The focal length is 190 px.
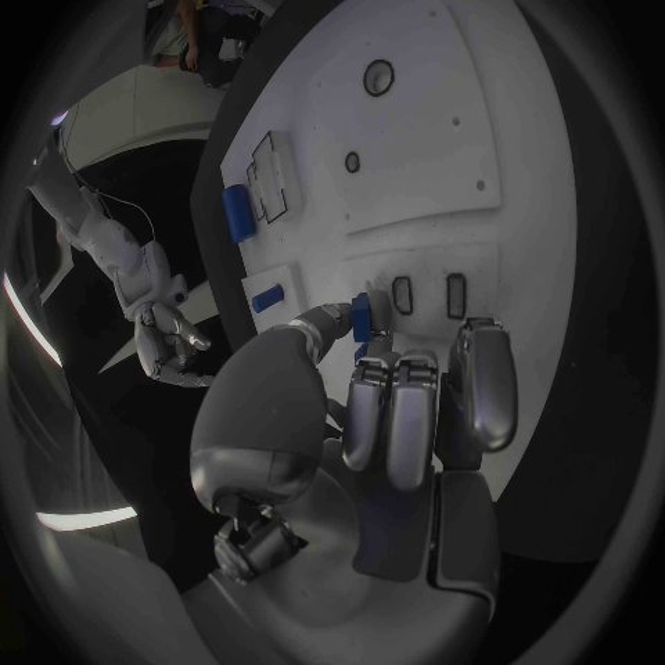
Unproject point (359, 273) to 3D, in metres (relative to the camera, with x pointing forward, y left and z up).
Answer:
(0.142, -0.018, 0.038)

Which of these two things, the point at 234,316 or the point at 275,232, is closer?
the point at 275,232

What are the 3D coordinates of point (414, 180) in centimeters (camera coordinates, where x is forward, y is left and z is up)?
(9.0, -4.6, 7.1)

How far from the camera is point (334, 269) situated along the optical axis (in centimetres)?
16.7

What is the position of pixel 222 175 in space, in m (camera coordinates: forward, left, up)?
(0.249, 0.197, 0.222)

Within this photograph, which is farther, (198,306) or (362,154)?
(198,306)

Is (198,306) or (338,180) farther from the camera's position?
(198,306)

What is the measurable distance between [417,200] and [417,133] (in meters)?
0.032

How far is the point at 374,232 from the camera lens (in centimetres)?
12.9

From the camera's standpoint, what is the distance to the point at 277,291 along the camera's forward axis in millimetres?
207

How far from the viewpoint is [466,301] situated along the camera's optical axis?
0.317 ft

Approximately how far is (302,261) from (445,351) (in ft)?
0.493

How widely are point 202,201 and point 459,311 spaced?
0.522m

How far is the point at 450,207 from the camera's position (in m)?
0.083

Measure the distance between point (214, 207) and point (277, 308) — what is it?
0.877ft

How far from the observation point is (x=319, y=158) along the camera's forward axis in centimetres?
13.0

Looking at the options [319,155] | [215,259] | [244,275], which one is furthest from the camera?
[215,259]

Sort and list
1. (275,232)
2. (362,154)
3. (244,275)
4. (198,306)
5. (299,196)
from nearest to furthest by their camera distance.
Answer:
(362,154) → (299,196) → (275,232) → (244,275) → (198,306)

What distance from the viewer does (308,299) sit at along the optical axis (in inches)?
8.17

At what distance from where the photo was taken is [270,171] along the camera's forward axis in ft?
0.481

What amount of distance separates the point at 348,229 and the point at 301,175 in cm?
7.0

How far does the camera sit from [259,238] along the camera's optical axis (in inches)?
9.06

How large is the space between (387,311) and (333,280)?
65 mm
